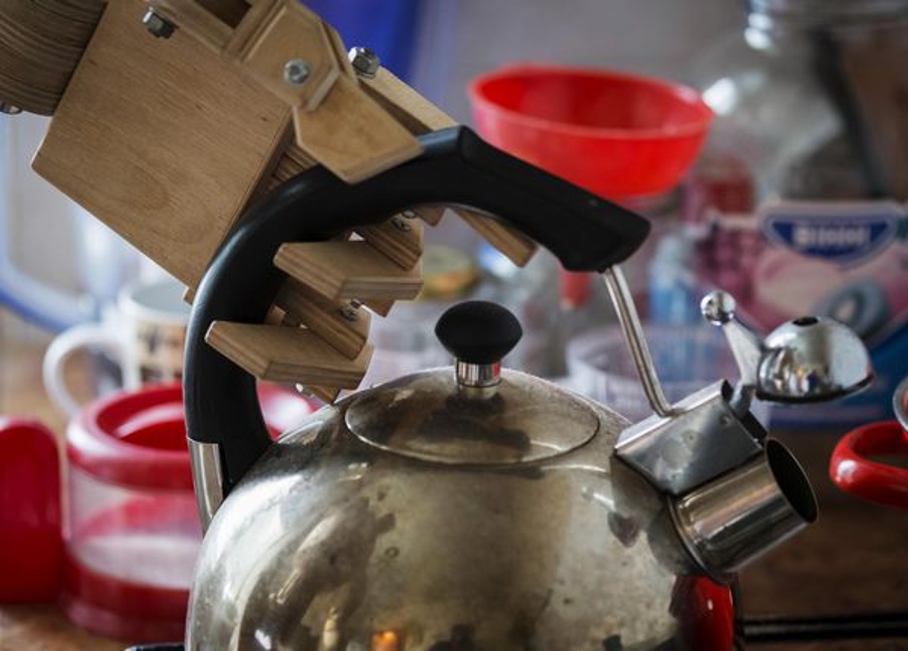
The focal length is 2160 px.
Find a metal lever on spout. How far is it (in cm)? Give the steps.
Pixel: (636, 339)
Opposite edges: (610, 267), (665, 417)
Size in pixels = sqrt((665 - 610)^2 + (417 - 267)^2) = 160 px
True size ≈ 5.7 cm
Distance = focal length * true size / size in pixels = 2160 * 5.7 / 160 = 77.0 cm
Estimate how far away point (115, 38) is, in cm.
79.2
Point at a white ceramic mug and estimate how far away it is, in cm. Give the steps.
Pixel: (127, 339)
Opposite edges: (44, 385), (188, 306)
Size in pixels = sqrt((188 - 44)^2 + (385 - 306)^2) = 164 px
True size ≈ 9.0 cm
Distance = focal length * true size / size in pixels = 2160 * 9.0 / 164 = 118.5 cm
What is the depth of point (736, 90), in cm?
120.9
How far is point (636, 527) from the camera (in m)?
0.765
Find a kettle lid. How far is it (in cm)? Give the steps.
Pixel: (472, 401)
Opposite edges: (348, 404), (587, 404)
Size in pixels = 587 - 348 = 239 px
True size ≈ 8.7 cm
Distance = focal length * true size / size in pixels = 2160 * 8.7 / 239 = 78.6 cm
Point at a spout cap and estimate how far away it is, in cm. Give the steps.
Pixel: (745, 512)
Opposite edges: (687, 548), (804, 474)
Size in pixels = sqrt((804 - 687)^2 + (548 - 474)^2) = 138 px
True size ≈ 4.9 cm
Distance = focal length * true size / size in pixels = 2160 * 4.9 / 138 = 76.7 cm
